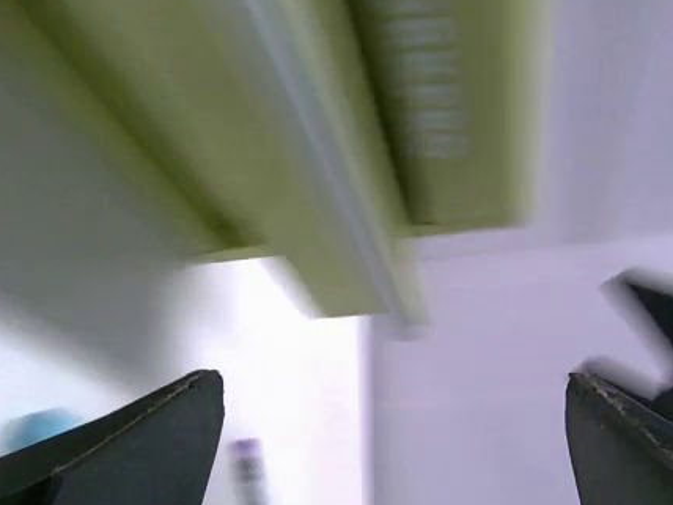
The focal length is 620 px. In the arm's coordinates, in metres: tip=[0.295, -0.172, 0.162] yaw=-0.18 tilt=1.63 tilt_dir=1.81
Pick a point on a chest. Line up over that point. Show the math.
Chest: at (411, 106)
Going straight down, the gripper lands: left of the picture
Error right in the picture ≈ -0.042 m, ignoring height (the point only appears right of the landing spot because of the viewpoint)
Error up in the picture ≈ 0.157 m
Picture right, in the arm's axes = (cos(yaw), sin(yaw)) = (cos(-0.18), sin(-0.18)) = (0.984, -0.179)
Picture up, in the arm's axes = (-sin(yaw), cos(yaw)) = (0.179, 0.984)
Move = error right × picture right + error up × picture up = -0.042 × (0.984, -0.179) + 0.157 × (0.179, 0.984) = (-0.013, 0.162) m
New position = tip + move = (0.295, -0.172) + (-0.013, 0.162) = (0.282, -0.010) m
Length of the move = √((-0.013)² + 0.162²) = 0.163 m
Lined up before moving (within 0.02 m)? 0.163 ≥ 0.02, so no
